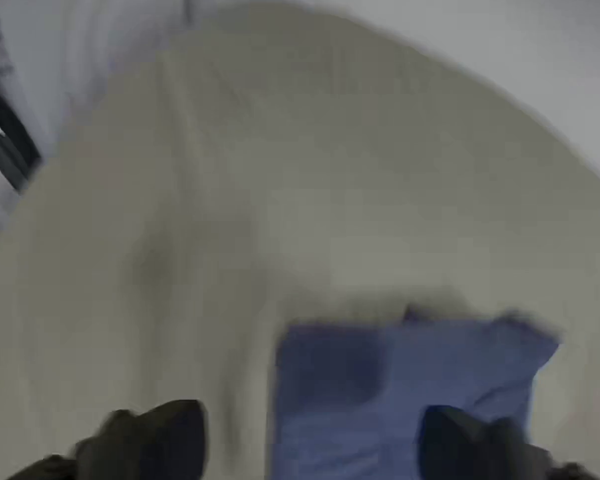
In camera coordinates, the point at (215, 208) has a depth of 25.1 centimeters.
The actual distance between the point at (223, 227) and the point at (83, 144) is close to 23.4 centimeters.
From the viewpoint of this photo, the point at (509, 385) is 21.1 centimeters away.
In this image, the depth of the point at (183, 318) is roughly 20.5 centimeters.
